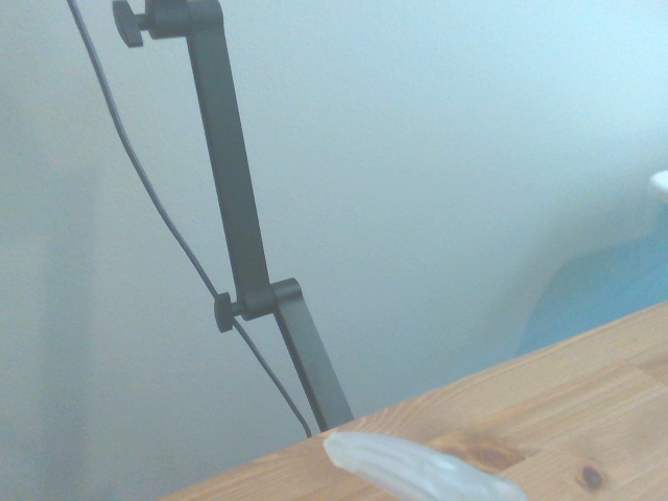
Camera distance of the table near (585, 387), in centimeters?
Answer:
49
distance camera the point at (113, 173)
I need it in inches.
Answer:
23
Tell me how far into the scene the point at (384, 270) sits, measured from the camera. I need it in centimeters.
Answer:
80
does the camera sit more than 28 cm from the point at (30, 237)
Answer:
Yes
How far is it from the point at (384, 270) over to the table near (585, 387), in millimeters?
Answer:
344
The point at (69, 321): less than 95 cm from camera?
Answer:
Yes
